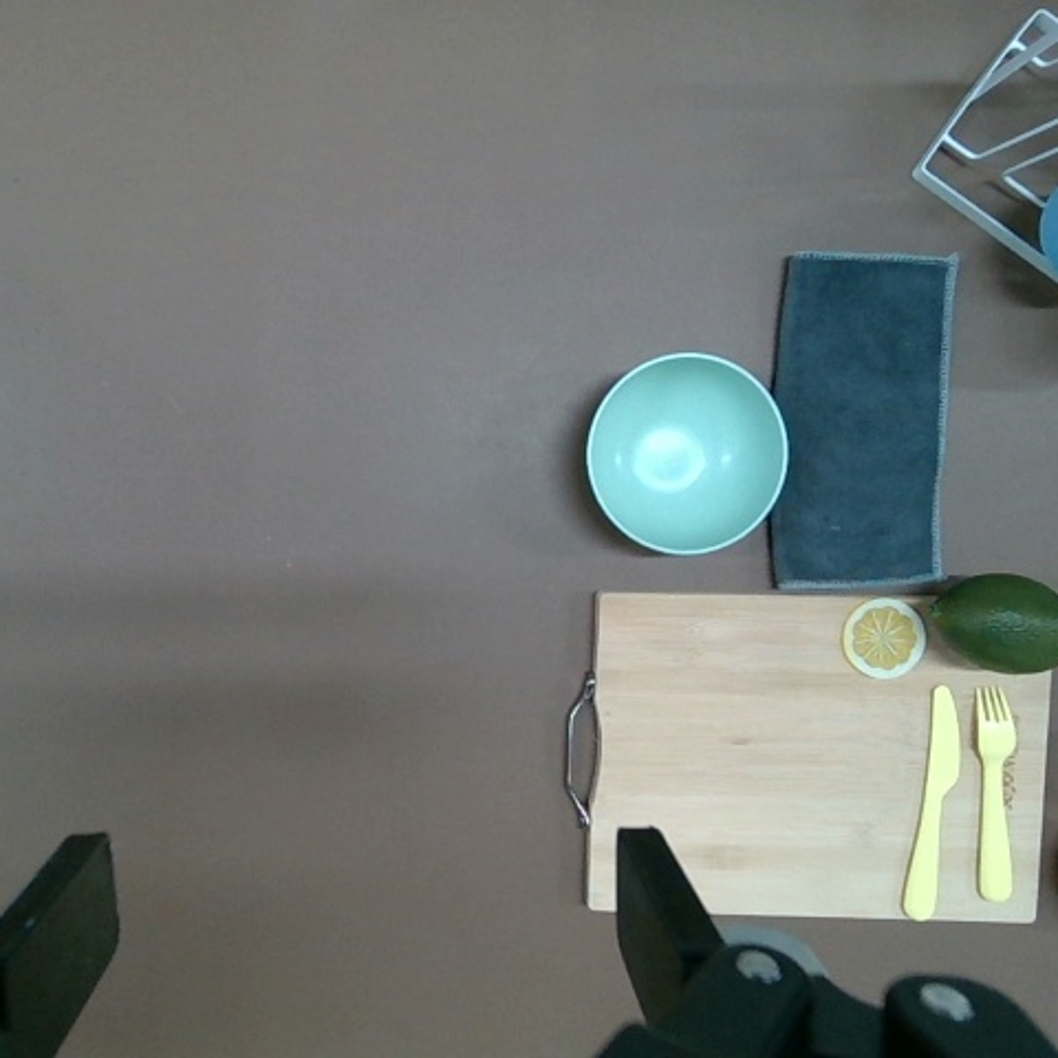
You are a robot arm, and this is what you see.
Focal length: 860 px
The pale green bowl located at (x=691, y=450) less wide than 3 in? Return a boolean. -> False
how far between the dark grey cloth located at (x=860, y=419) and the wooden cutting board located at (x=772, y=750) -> Approximately 9.7 in
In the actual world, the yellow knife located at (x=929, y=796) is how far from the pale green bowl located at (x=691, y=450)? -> Approximately 12.1 in
